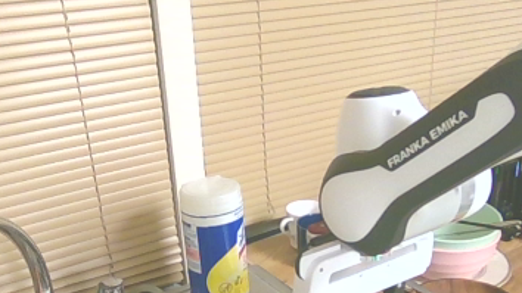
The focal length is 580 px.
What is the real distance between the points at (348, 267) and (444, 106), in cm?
28.5
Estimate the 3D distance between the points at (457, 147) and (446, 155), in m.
0.011
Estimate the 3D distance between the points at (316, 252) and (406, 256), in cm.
13.6
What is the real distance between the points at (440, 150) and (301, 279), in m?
0.271
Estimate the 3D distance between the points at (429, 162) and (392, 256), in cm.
27.9
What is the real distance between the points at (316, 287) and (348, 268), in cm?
5.0
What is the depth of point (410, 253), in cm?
73.7
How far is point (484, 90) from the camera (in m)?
0.421
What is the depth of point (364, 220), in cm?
52.3
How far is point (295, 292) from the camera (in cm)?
70.0
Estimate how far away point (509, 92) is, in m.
0.407
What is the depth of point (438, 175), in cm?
46.1
